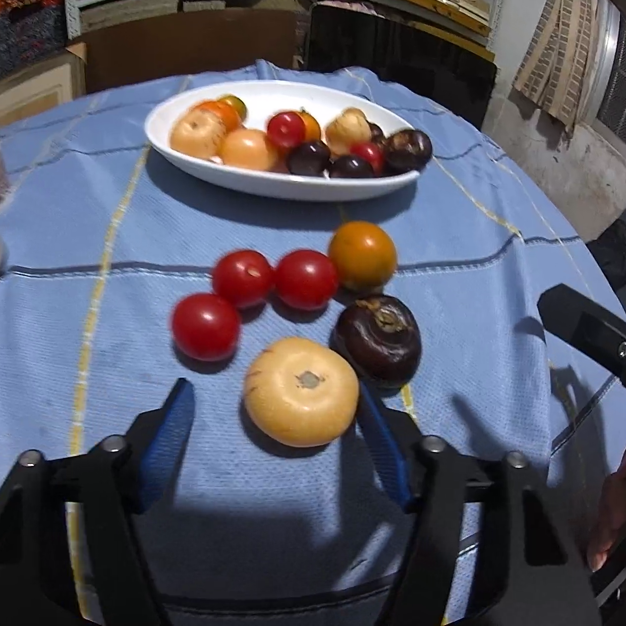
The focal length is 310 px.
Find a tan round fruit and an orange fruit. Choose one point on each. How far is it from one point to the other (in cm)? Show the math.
Tan round fruit: at (302, 391), depth ≈ 10.2 cm
Orange fruit: at (363, 255), depth ≈ 14.1 cm
Gap across the image ≈ 6.4 cm
Depth gap = 14.1 - 10.2 = 3.9 cm
Distance = √(gap across the image² + depth gap²) = √(6.4² + 3.9²) = 7.5 cm
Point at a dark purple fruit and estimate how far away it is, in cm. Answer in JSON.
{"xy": [379, 339], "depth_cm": 12.7}
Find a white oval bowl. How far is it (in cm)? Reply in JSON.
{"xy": [198, 163], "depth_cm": 16.7}
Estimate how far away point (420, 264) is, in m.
0.18
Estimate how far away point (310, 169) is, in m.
0.20
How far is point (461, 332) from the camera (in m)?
0.16
